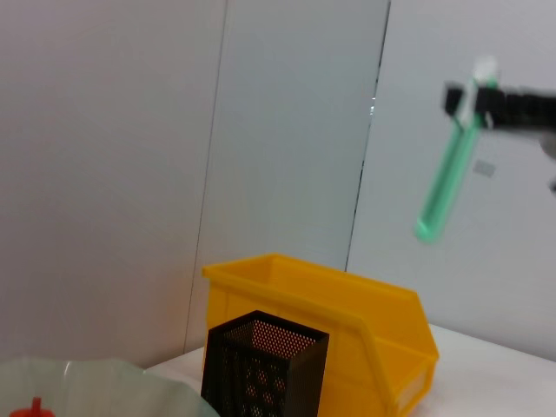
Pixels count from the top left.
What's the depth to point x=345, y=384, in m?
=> 0.469 m.
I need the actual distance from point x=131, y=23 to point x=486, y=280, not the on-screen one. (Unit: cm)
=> 64.9 cm.
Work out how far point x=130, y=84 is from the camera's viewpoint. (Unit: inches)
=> 19.1 in.
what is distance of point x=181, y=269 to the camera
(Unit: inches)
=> 23.4 in.
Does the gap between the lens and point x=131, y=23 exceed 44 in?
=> Nope.
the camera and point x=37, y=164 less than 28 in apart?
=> Yep.
